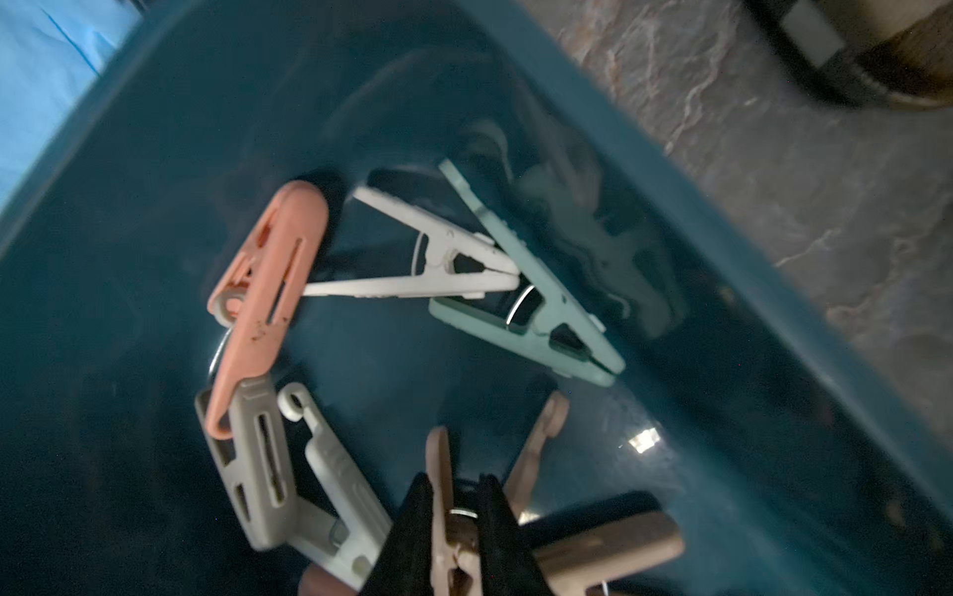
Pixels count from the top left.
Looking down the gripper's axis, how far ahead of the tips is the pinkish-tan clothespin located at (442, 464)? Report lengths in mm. That'd be 12 mm.
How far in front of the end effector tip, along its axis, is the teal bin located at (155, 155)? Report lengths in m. 0.013 m forward.
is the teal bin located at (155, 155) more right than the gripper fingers no
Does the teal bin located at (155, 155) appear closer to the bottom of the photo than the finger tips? No.
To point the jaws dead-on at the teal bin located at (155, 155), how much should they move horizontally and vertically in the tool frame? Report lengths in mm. It's 65 mm left and 82 mm up in the gripper's frame.
